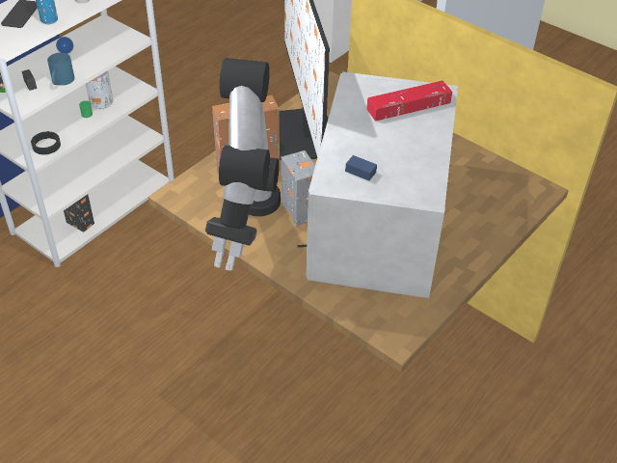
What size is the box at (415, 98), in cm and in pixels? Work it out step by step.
Actual span ≈ 21.0 cm
Edge pixels: (368, 110), (450, 90)
Span in the image = √((450 - 368)² + (110 - 90)²) = 84 px
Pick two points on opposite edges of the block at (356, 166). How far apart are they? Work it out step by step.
Actual span ≈ 6.8 cm
Edge pixels: (346, 162), (374, 173)
Span in the image = √((374 - 346)² + (173 - 162)²) = 30 px
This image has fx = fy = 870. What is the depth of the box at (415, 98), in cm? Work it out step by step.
Distance = focal length × actual span / span in the image = 870 × 21.0 / 84 = 217.5 cm
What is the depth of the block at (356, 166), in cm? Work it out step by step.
Distance = focal length × actual span / span in the image = 870 × 6.8 / 30 = 197.2 cm
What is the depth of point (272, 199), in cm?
223.6
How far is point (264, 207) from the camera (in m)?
2.218
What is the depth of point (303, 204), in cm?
217.5
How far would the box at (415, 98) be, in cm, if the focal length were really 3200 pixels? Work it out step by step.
Distance = focal length × actual span / span in the image = 3200 × 21.0 / 84 = 800.0 cm
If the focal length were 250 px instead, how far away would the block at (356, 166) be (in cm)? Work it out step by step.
Distance = focal length × actual span / span in the image = 250 × 6.8 / 30 = 56.7 cm
